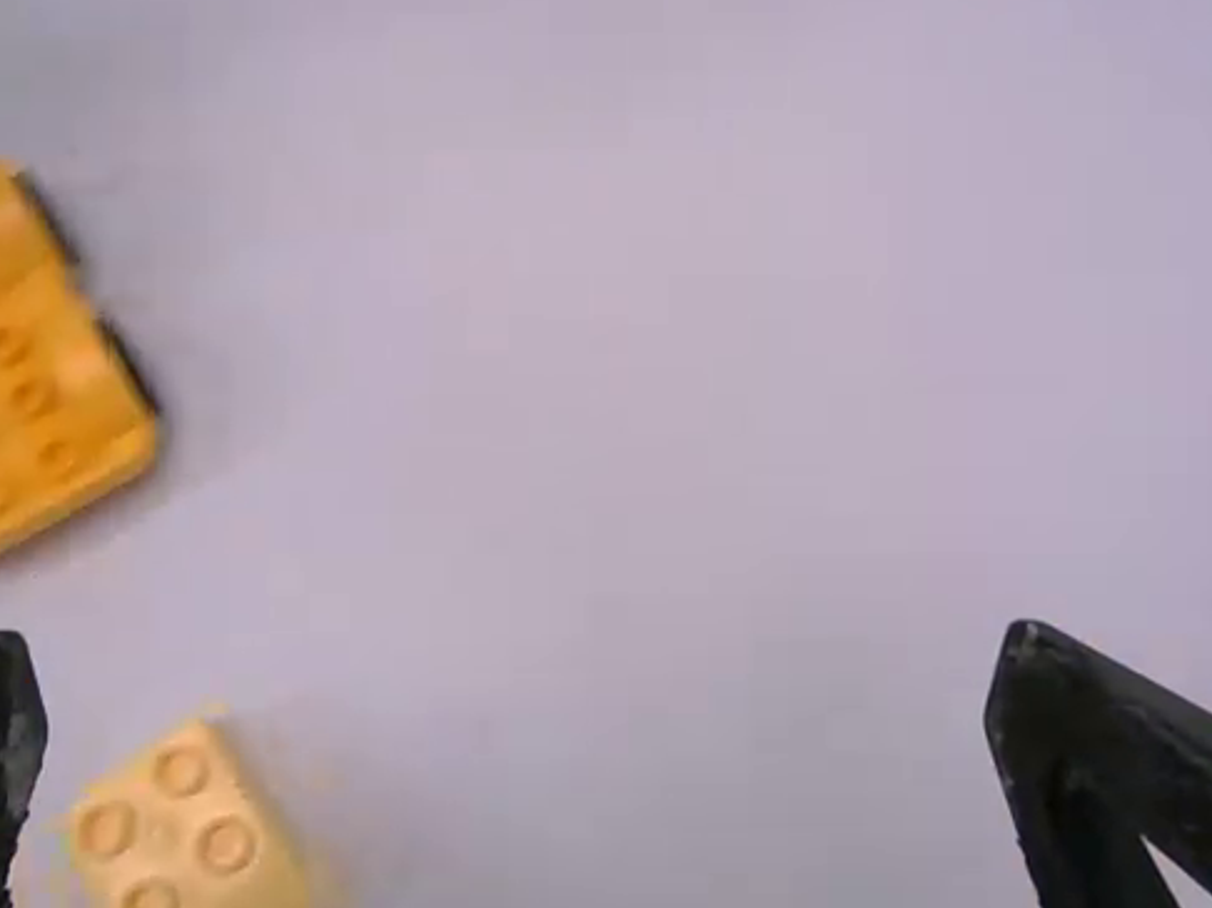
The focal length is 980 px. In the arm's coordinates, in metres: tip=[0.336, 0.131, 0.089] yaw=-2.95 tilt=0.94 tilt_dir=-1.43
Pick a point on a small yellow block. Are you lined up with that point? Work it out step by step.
Small yellow block: at (173, 836)
Where the gripper would land if lowered vertically: (482, 770)
Gap right in the picture ≈ -0.058 m
Gap up in the picture ≈ -0.012 m
Picture right, in the arm's axes = (cos(yaw), sin(yaw)) = (cos(-2.95), sin(-2.95)) = (-0.982, -0.190)
Picture up, in the arm's axes = (-sin(yaw), cos(yaw)) = (0.190, -0.982)
Move = gap right × picture right + gap up × picture up = -0.058 × (-0.982, -0.190) + (-0.012) × (0.190, -0.982) = (0.055, 0.023) m
Goal = tip + move = (0.336, 0.131) + (0.055, 0.023) = (0.391, 0.154) m
Distance to move = √(0.055² + 0.023²) = 0.060 m
Lined up (within 0.02 m)? 0.060 ≥ 0.02, so no
